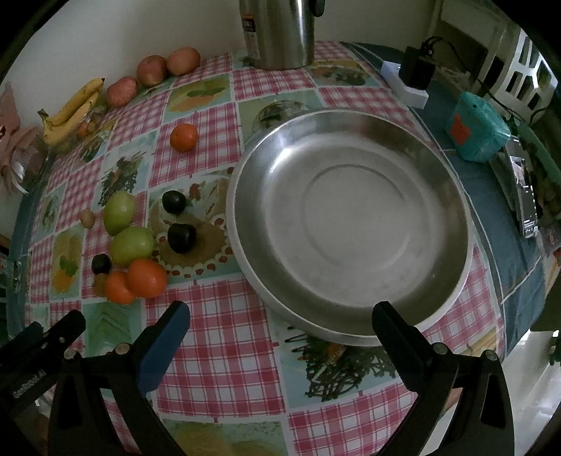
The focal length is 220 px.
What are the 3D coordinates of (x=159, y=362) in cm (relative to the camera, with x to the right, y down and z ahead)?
(-4.9, 5.0, 6.8)

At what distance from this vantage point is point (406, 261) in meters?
0.174

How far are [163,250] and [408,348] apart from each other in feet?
0.706

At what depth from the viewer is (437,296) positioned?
140 mm

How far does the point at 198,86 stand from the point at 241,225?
1.012ft

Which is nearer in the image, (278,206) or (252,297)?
(252,297)

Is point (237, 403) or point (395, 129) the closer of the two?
point (237, 403)

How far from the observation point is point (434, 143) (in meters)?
0.219

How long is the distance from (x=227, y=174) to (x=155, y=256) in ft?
0.379

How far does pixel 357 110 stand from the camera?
0.651ft

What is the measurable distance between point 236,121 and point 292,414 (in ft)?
1.065

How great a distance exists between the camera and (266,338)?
16.2 cm

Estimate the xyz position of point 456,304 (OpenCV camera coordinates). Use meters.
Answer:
(0.177, 0.063, 0.153)

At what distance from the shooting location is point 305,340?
159mm

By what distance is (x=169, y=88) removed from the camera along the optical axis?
0.302m

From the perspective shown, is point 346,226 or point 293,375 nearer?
point 293,375

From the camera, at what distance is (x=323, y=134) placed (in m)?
0.214

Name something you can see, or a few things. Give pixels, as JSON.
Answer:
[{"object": "teal box", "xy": [479, 128]}]
